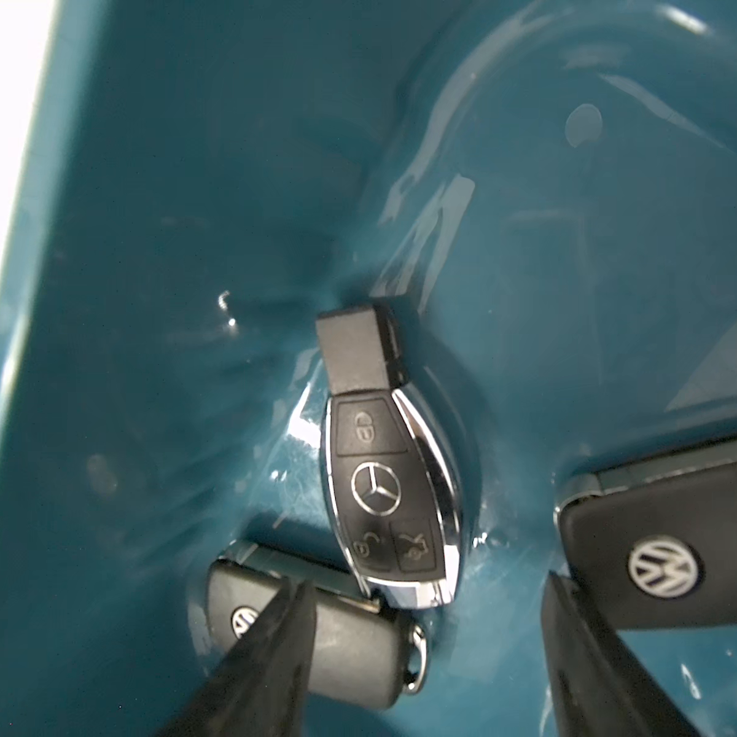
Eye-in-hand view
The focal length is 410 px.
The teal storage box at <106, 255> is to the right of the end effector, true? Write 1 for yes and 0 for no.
0
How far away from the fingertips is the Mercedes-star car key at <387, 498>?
About 24 millimeters straight-line.
